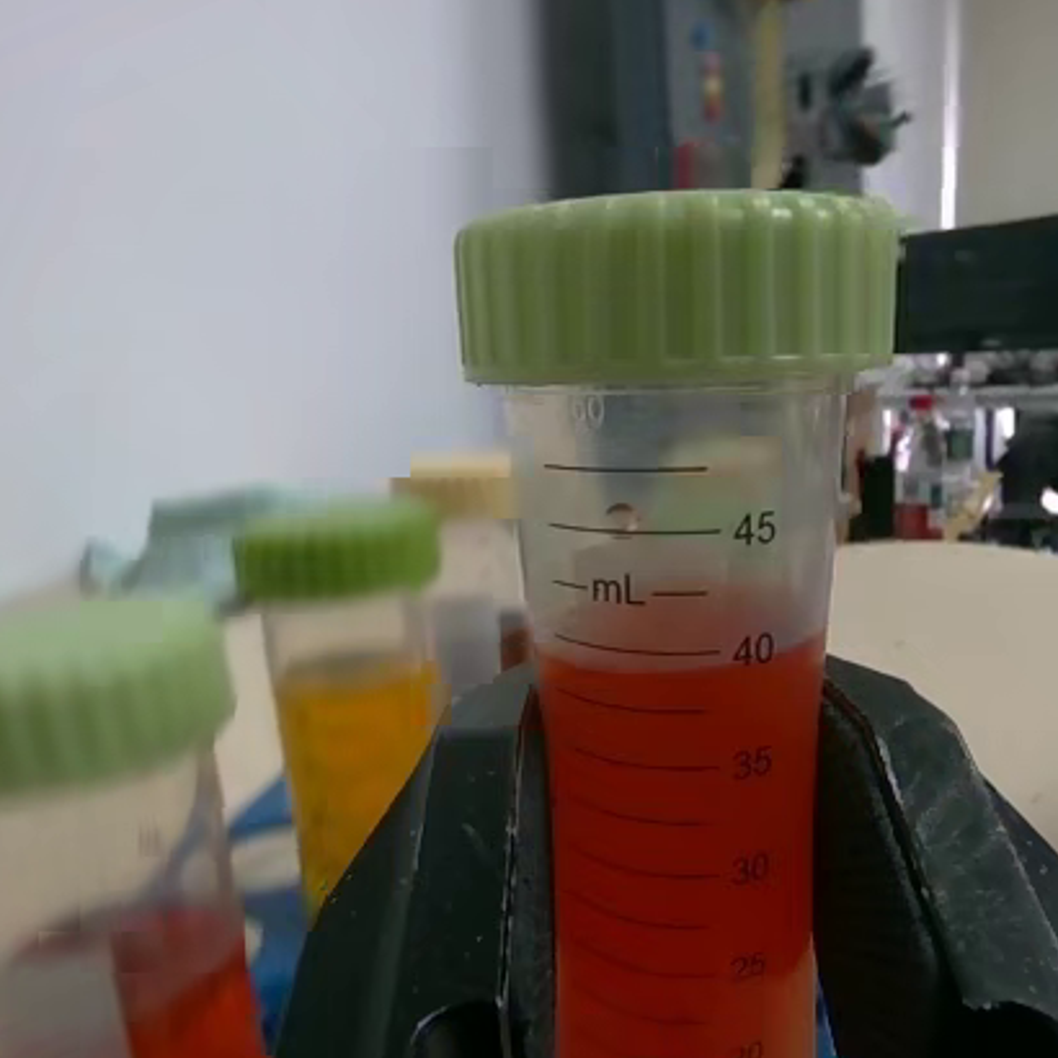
- From the camera, how far is the green cap located at [739, 285] in metres? Round it. Return JSON.
- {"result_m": 0.07}
- Does the green cap located at [739, 285] measure less than 0.024 m from side to side? Return JSON.
- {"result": true}
